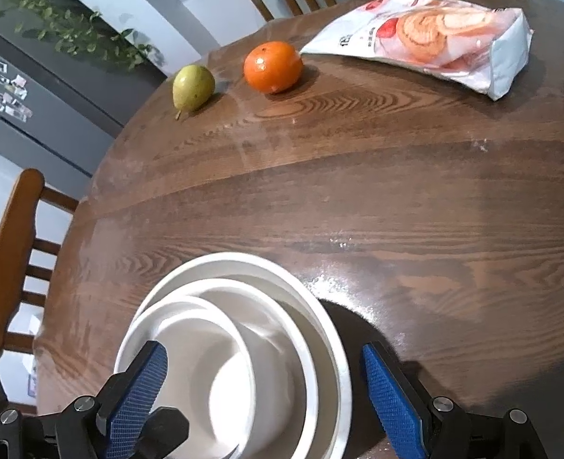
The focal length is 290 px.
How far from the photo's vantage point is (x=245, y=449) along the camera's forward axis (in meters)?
0.088

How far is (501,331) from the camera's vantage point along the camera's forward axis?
0.364 ft

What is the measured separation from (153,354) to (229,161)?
0.677 ft

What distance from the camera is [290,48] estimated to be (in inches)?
9.72

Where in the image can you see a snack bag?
(445, 41)

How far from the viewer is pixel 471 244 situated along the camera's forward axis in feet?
0.455

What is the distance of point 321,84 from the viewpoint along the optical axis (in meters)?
0.259

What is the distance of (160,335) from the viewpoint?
12.9 cm

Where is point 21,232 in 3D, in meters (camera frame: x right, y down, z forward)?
(-0.549, -0.016, 0.436)

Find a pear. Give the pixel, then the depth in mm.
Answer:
[192, 86], 315 mm

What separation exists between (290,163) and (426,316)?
0.494 ft

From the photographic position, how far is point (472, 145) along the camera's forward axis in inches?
6.39

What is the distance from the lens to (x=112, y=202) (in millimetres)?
367

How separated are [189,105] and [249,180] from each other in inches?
6.73

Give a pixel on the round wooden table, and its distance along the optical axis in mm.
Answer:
[431,226], 155 mm

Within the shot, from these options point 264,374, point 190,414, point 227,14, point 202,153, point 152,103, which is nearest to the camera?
point 264,374

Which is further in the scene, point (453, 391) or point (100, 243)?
point (100, 243)

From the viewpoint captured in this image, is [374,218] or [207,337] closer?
[207,337]

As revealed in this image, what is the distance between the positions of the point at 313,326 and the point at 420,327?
6.3 cm

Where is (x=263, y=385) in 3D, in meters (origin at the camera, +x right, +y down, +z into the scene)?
(-0.007, 0.060, 0.102)
